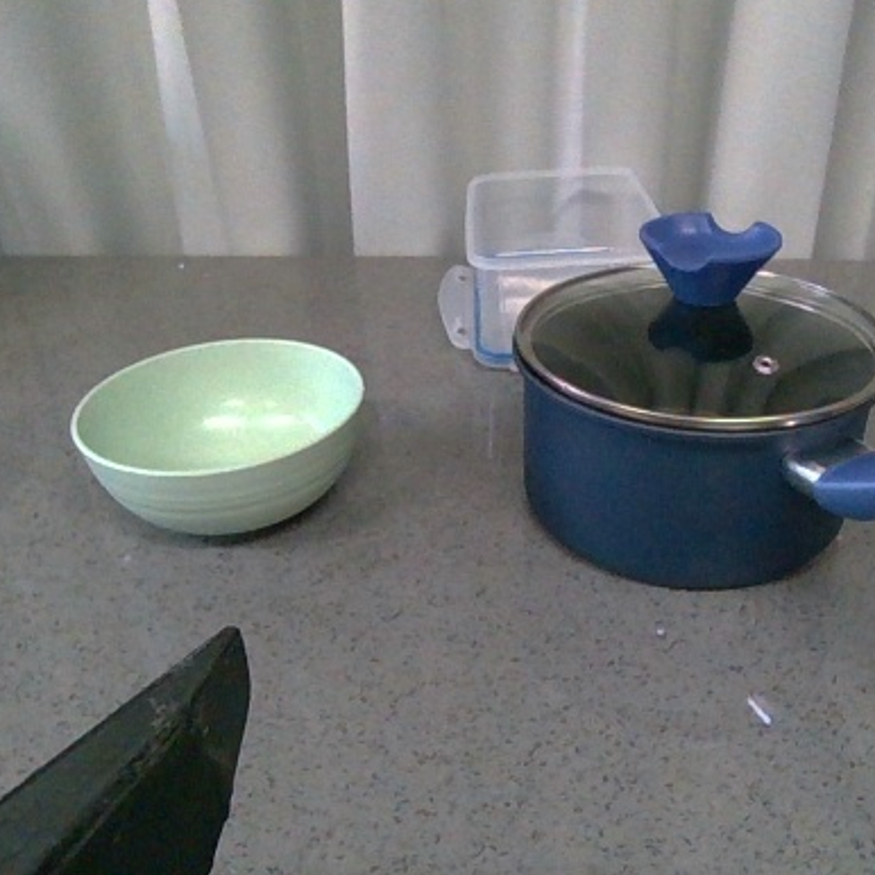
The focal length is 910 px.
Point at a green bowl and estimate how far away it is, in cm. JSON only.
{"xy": [223, 434], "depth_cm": 48.8}
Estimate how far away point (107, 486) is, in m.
0.397
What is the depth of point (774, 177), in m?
0.725
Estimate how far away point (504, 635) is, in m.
0.374
